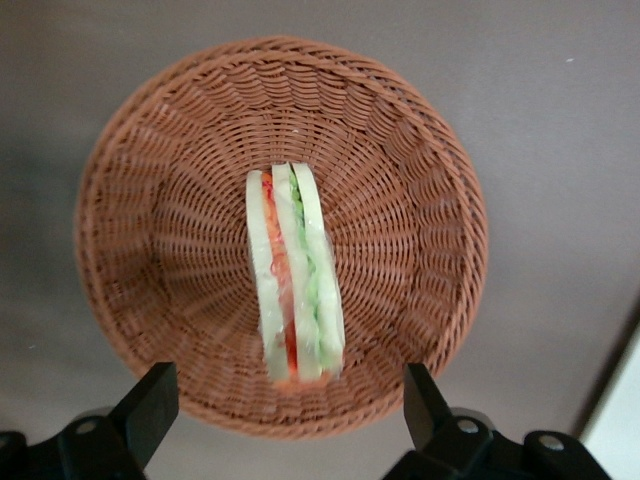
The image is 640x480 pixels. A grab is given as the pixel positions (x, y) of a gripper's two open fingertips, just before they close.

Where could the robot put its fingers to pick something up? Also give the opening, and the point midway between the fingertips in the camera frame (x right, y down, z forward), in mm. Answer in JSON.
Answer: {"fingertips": [[241, 331], [369, 321]], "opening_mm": 80, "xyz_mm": [-11, 51, 242]}

